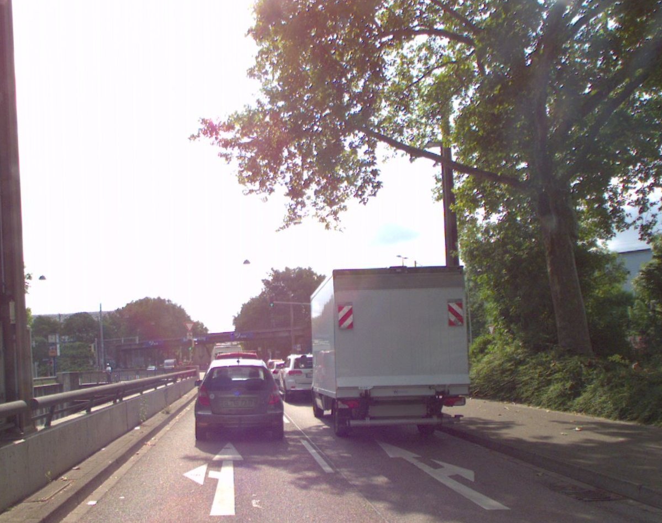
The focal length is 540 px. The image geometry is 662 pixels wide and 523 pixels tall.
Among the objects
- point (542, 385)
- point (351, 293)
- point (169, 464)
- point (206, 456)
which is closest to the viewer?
point (169, 464)

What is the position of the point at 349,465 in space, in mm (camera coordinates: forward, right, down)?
(7495, 246, 2874)

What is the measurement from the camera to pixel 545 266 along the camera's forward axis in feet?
52.6

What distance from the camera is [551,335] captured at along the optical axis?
1601 cm

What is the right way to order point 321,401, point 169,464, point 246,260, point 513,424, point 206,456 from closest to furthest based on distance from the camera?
point 169,464, point 206,456, point 513,424, point 321,401, point 246,260

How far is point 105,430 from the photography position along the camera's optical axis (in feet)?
27.1

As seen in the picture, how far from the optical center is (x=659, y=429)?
959cm

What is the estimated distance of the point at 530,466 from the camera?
7743 mm

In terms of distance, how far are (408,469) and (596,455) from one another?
8.05ft

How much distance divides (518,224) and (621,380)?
8.04m

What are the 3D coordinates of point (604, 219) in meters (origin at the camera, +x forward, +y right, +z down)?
(24.57, 10.56, -1.39)

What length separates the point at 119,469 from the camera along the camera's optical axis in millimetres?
6898

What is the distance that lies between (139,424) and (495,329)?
12037 mm

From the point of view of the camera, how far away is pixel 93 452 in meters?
7.42

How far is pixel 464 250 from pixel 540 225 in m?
3.53

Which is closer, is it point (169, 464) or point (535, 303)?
point (169, 464)

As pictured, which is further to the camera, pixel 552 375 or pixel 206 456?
pixel 552 375

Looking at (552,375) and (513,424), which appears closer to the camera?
(513,424)

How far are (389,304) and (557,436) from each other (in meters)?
3.45

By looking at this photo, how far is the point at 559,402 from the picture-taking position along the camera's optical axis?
1301 cm

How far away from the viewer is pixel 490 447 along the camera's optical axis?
9264mm

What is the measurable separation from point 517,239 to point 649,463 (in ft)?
41.5

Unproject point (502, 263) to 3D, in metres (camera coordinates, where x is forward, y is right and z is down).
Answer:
(17.96, 5.04, 0.19)
